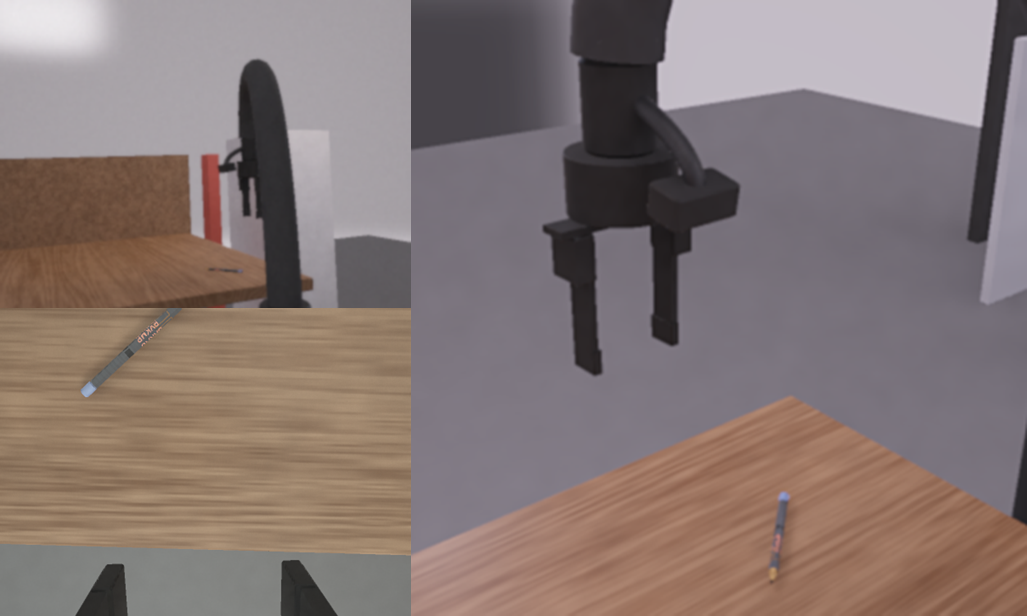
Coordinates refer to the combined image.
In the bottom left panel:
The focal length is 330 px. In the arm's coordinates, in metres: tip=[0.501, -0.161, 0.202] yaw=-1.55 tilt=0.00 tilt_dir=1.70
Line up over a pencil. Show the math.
Pencil: at (129, 350)
Going straight down, the gripper lands at: (201, 505)
Gap right in the picture: about -0.048 m
Gap up in the picture: about 0.117 m
Picture right, in the arm's axes = (cos(yaw), sin(yaw)) = (cos(-1.55), sin(-1.55)) = (0.021, -1.000)
Picture up, in the arm's axes = (-sin(yaw), cos(yaw)) = (1.000, 0.021)
Move = gap right * picture right + gap up * picture up = -0.048 * (0.021, -1.000) + 0.117 * (1.000, 0.021) = (0.116, 0.050) m
Goal = tip + move = (0.501, -0.161) + (0.116, 0.050) = (0.617, -0.111) m
Length of the move = sqrt(0.116^2 + 0.050^2) = 0.126 m
Lined up to begin with (within 0.02 m)? 0.126 >= 0.02, so no
